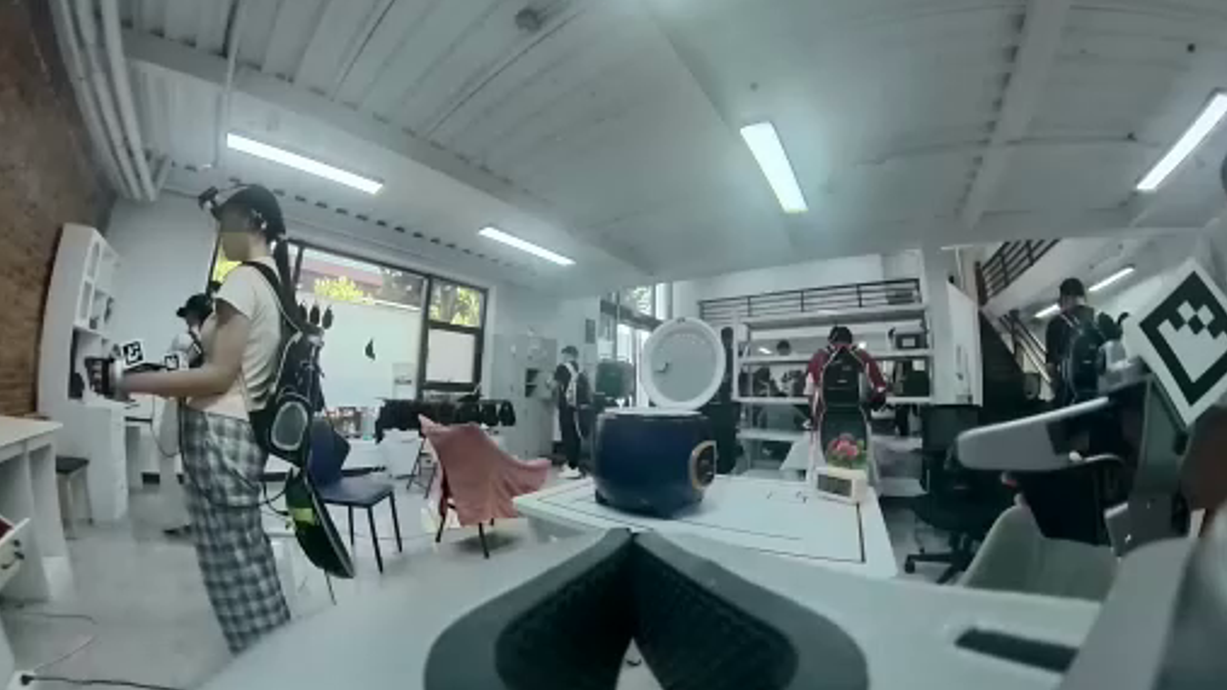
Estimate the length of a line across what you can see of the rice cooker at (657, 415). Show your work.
Real span ≈ 22.3 cm
Opposite edges: (609, 411), (710, 421)
Span in pixels = √((710 - 609)² + (421 - 411)²) = 101 px
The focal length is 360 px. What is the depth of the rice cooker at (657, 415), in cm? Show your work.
Distance from the camera = focal length × real span / span in pixels = 360 × 22.3 / 101 = 79.5 cm
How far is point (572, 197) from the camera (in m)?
3.305
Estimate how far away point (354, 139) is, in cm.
192.4
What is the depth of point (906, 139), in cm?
207.4
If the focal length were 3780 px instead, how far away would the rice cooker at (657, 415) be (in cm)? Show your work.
Distance from the camera = focal length × real span / span in pixels = 3780 × 22.3 / 101 = 834.6 cm
